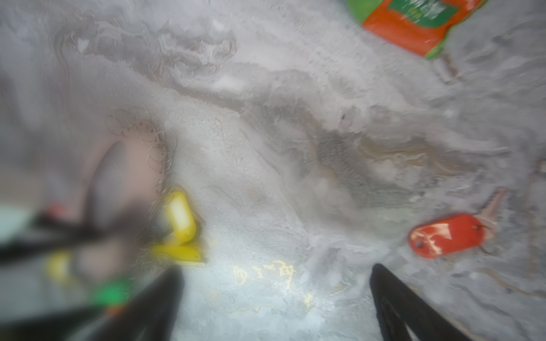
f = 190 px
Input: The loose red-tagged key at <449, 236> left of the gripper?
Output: No
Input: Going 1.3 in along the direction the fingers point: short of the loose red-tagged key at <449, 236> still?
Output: Yes
